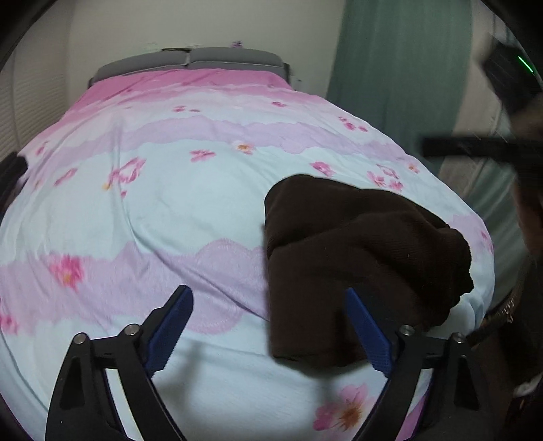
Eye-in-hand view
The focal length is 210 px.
<question>the depth at the spot at pixel (268, 61)? Round it.</question>
<answer>~147 cm.</answer>
<question>What's the depth to the spot at pixel (154, 140)? Round it.</question>
<answer>~37 cm.</answer>
<question>Can you see a bed?</question>
<answer>Yes.</answer>
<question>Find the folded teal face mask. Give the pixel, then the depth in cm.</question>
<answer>The camera can't see the folded teal face mask from here.</answer>
